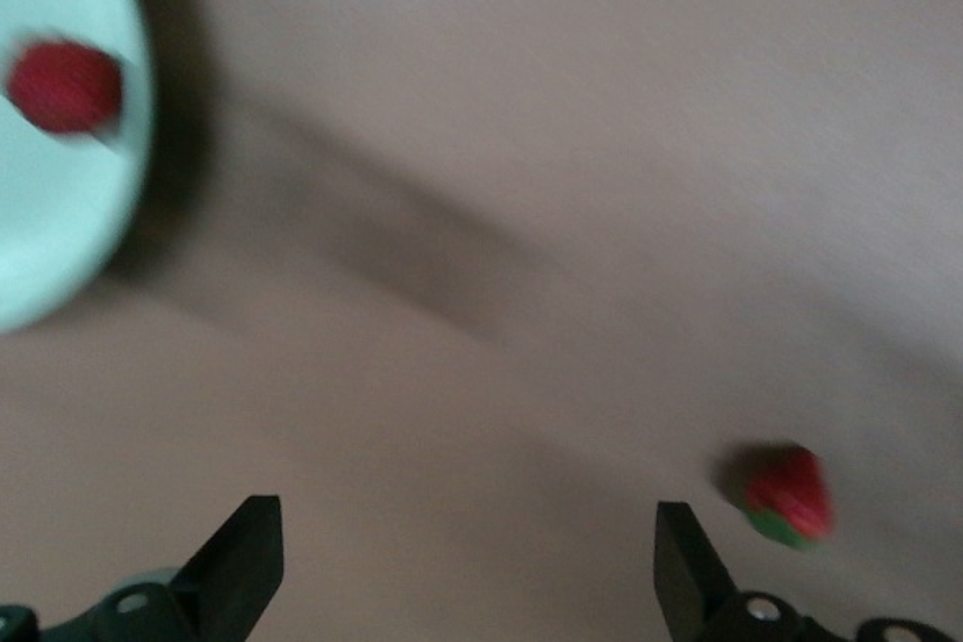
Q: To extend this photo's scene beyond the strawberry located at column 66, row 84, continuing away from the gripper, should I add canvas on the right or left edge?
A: left
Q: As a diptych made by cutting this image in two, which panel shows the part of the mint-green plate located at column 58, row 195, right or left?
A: left
